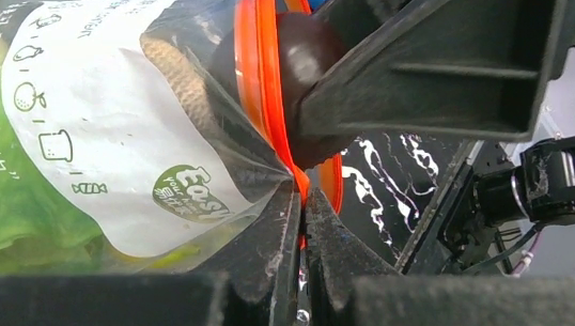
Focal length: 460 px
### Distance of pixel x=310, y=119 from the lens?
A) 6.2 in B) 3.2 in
A

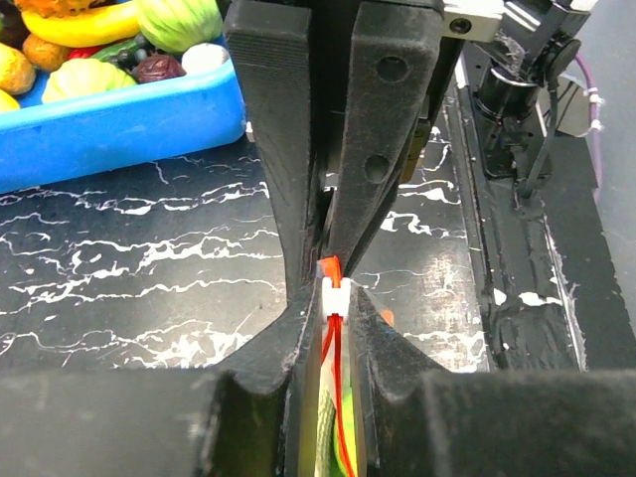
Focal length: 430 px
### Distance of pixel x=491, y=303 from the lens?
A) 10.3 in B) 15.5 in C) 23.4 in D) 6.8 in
B

